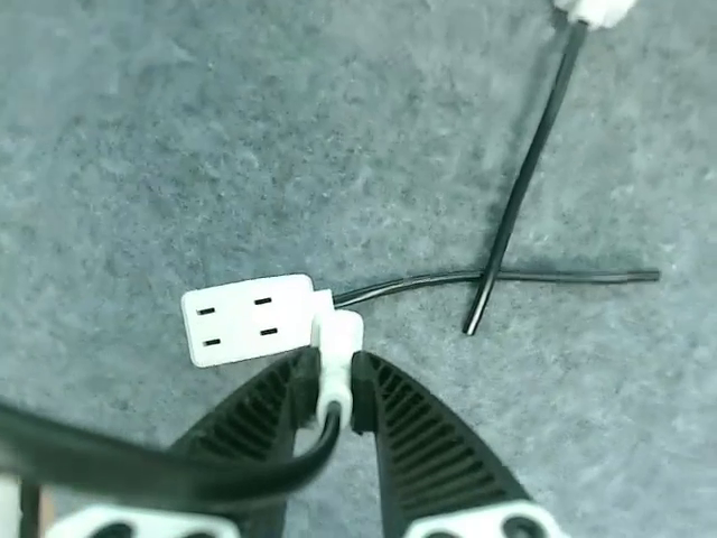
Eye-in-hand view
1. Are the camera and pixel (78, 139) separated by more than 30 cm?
no
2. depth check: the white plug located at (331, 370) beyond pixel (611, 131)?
no
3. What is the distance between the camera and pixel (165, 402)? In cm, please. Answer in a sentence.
Pixel (165, 402) is at a depth of 21.0 cm.
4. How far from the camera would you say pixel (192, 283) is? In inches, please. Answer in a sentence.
The distance from the camera to pixel (192, 283) is 8.3 in.
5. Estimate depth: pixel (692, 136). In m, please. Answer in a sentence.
Seen from the camera, pixel (692, 136) lies at a depth of 0.203 m.
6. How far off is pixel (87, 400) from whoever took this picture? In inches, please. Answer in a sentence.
From the viewpoint of this photo, pixel (87, 400) is 8.2 in away.
